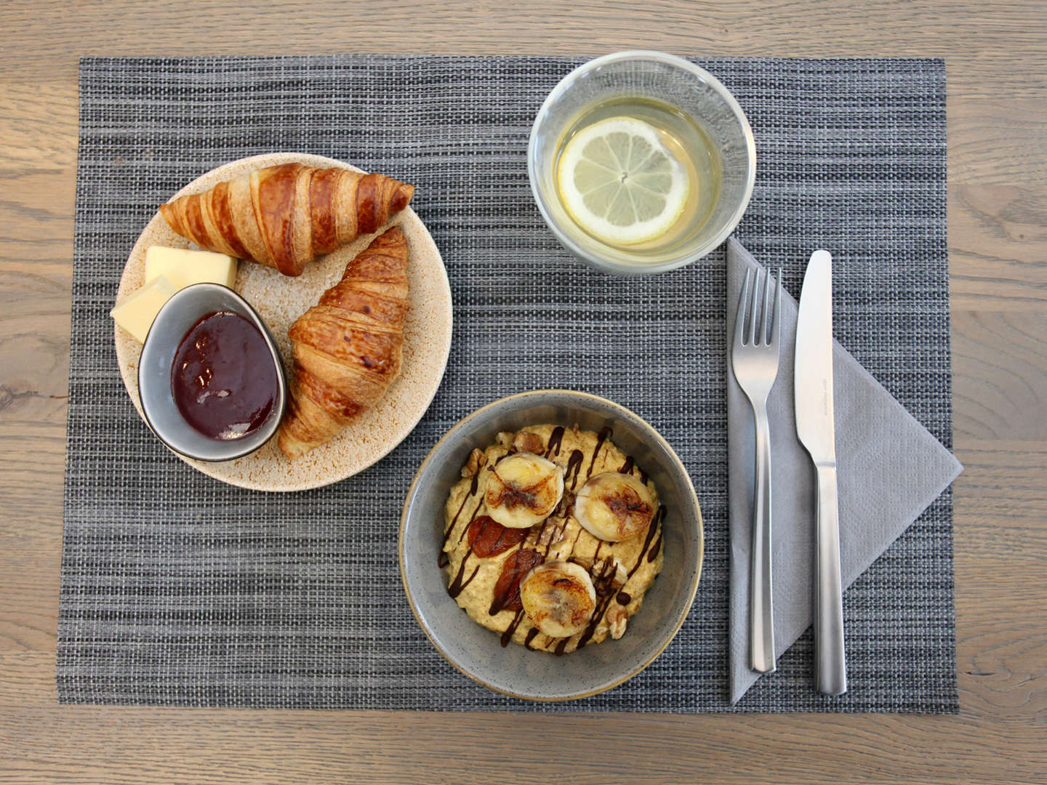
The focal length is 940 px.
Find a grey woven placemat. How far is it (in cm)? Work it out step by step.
Pixel: (566, 319)
Endpoints: (70, 464), (944, 282)
Size in the image = √((944 - 70)² + (464 - 282)²) = 893 px
Actual size ≈ 47.1 cm
Distance from the camera = focal length × actual size / size in the image = 940 × 47.1 / 893 = 49.6 cm
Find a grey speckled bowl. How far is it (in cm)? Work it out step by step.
Pixel: (515, 658)
Endpoints: (515, 695), (590, 396)
Size in the image = √((590 - 515)² + (695 - 396)²) = 308 px
Actual size ≈ 14.5 cm
Distance from the camera = focal length × actual size / size in the image = 940 × 14.5 / 308 = 44.3 cm
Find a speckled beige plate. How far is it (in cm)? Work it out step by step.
Pixel: (291, 307)
Endpoints: (153, 216), (414, 426)
Size in the image = √((414 - 153)² + (426 - 216)²) = 335 px
Actual size ≈ 16.8 cm
Distance from the camera = focal length × actual size / size in the image = 940 × 16.8 / 335 = 47.1 cm
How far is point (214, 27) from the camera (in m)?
0.51
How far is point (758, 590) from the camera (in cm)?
47.9
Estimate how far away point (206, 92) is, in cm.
50.4
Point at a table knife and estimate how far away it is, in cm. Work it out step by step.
Pixel: (823, 467)
Endpoints: (813, 254), (832, 693)
Size in the image = √((832 - 813)² + (693 - 254)²) = 439 px
Actual size ≈ 22.6 cm
Distance from the camera = focal length × actual size / size in the image = 940 × 22.6 / 439 = 48.4 cm
